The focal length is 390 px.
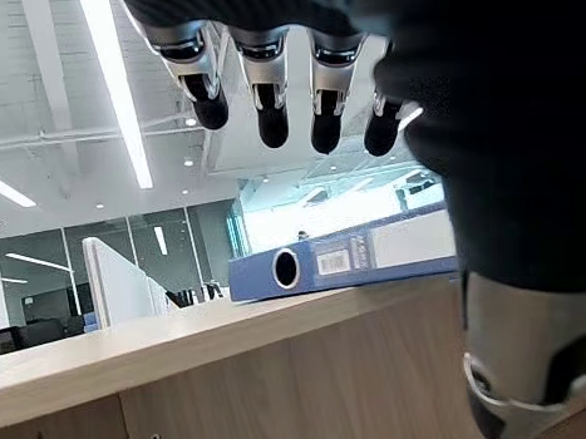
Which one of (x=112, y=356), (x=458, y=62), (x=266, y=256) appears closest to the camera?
(x=458, y=62)

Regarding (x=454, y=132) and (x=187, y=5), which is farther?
(x=187, y=5)

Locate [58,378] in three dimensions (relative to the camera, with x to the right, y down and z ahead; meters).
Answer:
(-0.105, 0.071, 0.173)

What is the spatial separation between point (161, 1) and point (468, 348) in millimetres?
94

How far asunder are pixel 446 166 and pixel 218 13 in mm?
59

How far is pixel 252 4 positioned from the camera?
0.272ft

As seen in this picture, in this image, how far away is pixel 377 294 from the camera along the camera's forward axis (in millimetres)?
233

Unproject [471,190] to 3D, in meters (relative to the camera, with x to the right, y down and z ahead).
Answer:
(0.027, -0.005, 0.060)

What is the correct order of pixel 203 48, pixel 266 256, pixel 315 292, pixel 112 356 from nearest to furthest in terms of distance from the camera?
pixel 203 48 < pixel 112 356 < pixel 315 292 < pixel 266 256

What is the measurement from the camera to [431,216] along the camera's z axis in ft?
0.684

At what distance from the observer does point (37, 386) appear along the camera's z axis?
6.70 inches

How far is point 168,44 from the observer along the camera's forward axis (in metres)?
0.105

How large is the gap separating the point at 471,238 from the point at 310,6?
0.190ft

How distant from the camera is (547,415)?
0.075 metres

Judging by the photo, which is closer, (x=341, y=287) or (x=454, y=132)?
(x=454, y=132)

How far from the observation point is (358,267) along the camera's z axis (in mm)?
236

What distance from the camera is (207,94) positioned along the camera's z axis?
0.160 m

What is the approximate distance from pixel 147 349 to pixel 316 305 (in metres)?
0.090

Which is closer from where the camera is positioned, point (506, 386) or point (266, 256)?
point (506, 386)

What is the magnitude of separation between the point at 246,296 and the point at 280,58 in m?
0.204

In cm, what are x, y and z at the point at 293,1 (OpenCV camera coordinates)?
(0.0, -4.4, 8.3)

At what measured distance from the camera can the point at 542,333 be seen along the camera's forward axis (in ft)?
0.216

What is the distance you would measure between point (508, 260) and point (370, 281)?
0.171m
